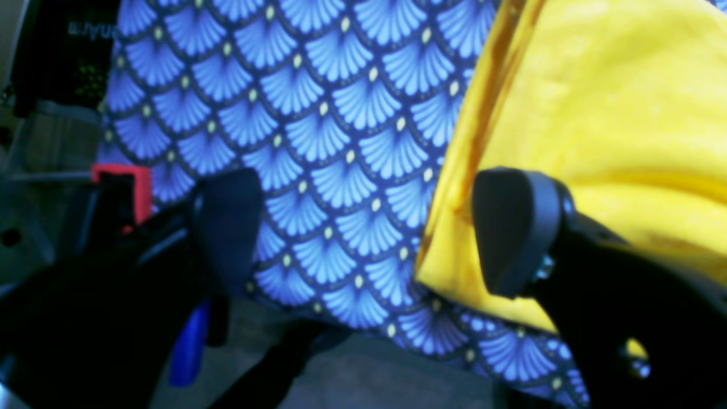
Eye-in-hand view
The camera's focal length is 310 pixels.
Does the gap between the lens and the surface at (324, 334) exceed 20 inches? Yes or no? yes
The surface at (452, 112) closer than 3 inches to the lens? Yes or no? no
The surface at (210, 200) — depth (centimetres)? 7 centimetres, roughly.
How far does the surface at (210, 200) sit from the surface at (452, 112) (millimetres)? Around 108 millimetres, point to point.
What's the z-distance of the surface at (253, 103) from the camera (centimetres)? Estimated at 16 centimetres.
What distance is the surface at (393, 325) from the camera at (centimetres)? Around 15 centimetres.
